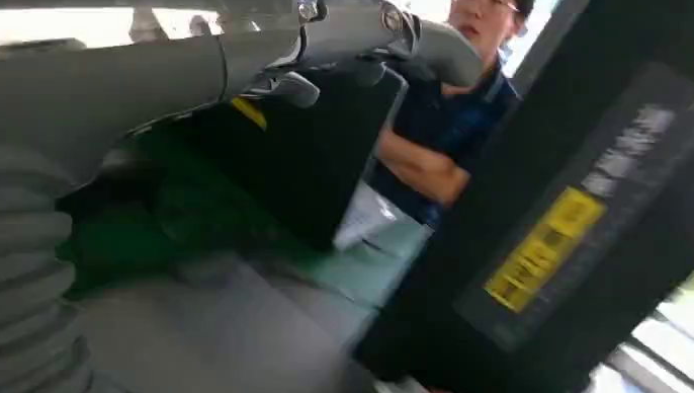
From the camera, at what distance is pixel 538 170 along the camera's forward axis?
29.5 cm

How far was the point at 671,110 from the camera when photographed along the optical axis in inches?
9.85

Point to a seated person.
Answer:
(446, 130)

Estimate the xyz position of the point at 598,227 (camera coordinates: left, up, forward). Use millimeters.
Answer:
(-171, -21, 283)

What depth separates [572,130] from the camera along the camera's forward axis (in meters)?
0.280

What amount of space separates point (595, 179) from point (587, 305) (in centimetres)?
9.0

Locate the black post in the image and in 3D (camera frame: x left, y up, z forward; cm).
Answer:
[588, 231], at (-16.6, -2.4, 28.7)

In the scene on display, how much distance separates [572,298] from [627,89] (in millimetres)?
147

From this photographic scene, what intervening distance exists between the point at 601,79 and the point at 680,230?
10.9 centimetres

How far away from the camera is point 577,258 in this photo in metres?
0.293

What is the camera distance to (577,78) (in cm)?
27.2

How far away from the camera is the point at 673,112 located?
250 millimetres

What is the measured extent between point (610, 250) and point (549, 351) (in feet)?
0.294

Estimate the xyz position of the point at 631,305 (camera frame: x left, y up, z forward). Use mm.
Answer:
(-194, -74, 281)

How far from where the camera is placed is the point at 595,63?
0.265 m

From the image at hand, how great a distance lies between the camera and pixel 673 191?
0.258m
